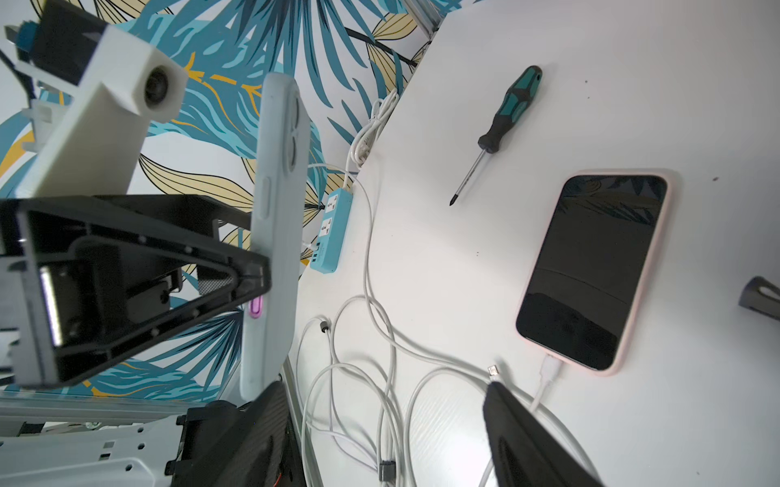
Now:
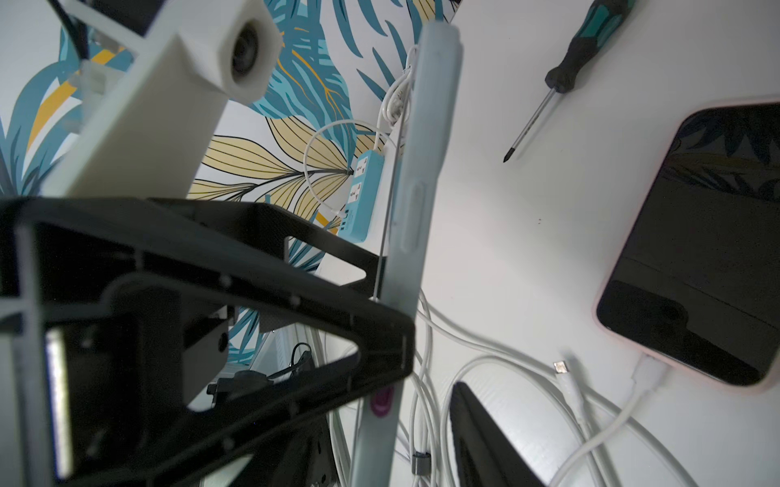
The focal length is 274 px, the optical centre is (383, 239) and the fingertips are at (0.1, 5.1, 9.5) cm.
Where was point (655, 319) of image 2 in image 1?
[552, 323]
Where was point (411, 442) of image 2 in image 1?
[378, 454]
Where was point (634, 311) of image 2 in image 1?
[539, 319]
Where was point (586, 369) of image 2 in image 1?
[511, 370]
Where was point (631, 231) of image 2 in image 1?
[538, 256]
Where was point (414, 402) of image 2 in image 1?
[380, 416]
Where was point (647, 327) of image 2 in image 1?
[547, 331]
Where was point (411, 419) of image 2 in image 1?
[378, 432]
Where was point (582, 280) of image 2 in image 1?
[508, 298]
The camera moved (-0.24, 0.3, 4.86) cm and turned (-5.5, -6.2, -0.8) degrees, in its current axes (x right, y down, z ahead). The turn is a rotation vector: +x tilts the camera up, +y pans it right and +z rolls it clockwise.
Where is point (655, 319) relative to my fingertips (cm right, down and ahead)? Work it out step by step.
Same point in image 1: (552, 323)
Lens distortion: small
With the camera's turn undone = (552, 323) rotated by (5.5, 6.2, 0.8) degrees = (590, 303)
Parallax in x = 590 - 655 = -65 px
Pixels from centre = 590 - 383 = 207 px
Depth = (focal length * move right - pixels from centre * move ahead) / parallax = (274 * (-0.24) - 207 * 4.86) / (-65) = (-65.76 - 1006.02) / (-65) = -1071.78 / (-65) = 16.5 cm
Right of the camera ~ 16.4 cm
Down from the camera ~ 4.5 cm
Offset = (right, down, depth) - fingertips = (16.4, 4.5, 16.5) - (0.1, 5.1, 9.5) = (16.3, -0.6, 7.0) cm
Is that point where the fingertips would close? no
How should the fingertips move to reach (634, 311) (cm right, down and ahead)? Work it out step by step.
Same point in image 1: (539, 319)
Lens distortion: small
With the camera's turn undone = (539, 319) rotated by (5.5, 6.2, 0.8) degrees = (575, 298)
Parallax in x = 575 - 634 = -59 px
Pixels from centre = 575 - 383 = 192 px
Depth = (focal length * move right - pixels from centre * move ahead) / parallax = (274 * (-0.24) - 192 * 4.86) / (-59) = (-65.76 - 933.12) / (-59) = -998.88 / (-59) = 16.9 cm
Right of the camera ~ 15.5 cm
Down from the camera ~ 4.2 cm
Offset = (right, down, depth) - fingertips = (15.5, 4.2, 16.9) - (0.1, 5.1, 9.5) = (15.4, -0.9, 7.4) cm
Is that point where the fingertips would close? no
